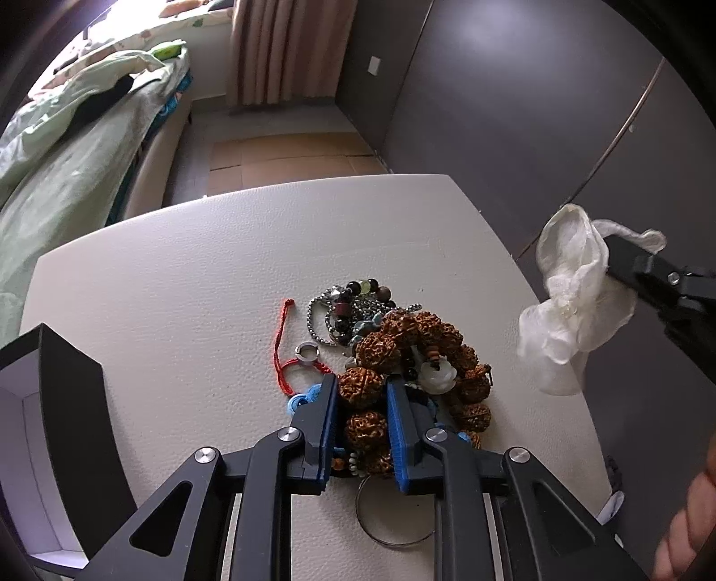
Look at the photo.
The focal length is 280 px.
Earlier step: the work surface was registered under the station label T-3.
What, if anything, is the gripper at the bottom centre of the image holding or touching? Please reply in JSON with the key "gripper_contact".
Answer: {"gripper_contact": "a bracelet of large, rough brown beads"}
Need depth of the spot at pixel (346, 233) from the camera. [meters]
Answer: 0.188 m
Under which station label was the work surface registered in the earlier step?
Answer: Station label T-3.
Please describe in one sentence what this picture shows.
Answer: A black gripper with blue-lined fingers reaches into a pile of beaded jewellery on a white table, with an open box to the left, a second gripper arm with a white cloth to the right, and a bed in the background.
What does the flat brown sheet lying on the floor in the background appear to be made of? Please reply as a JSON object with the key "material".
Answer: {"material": "cardboard"}
